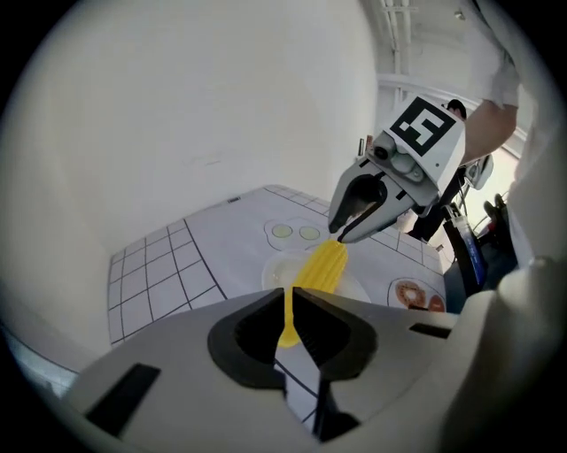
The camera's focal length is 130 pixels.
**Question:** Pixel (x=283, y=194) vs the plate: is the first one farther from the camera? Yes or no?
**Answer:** yes

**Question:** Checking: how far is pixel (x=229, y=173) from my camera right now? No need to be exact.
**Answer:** about 385 mm

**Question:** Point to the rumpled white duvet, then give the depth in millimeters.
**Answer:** rumpled white duvet not visible

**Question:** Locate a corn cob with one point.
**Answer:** (x=322, y=264)

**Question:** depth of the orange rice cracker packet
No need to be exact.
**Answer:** not visible

